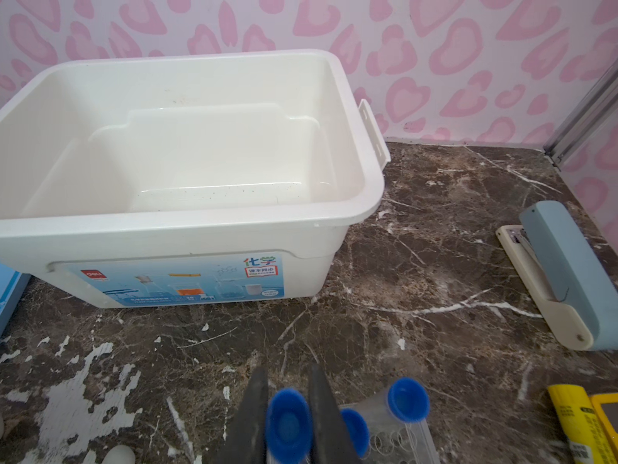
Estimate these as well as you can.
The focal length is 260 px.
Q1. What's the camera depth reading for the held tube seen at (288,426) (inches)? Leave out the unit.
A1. 3.2

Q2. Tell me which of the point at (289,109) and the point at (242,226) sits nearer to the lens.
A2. point at (242,226)

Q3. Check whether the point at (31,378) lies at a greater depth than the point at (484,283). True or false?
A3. false

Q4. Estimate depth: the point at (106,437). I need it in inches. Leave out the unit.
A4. 8.8

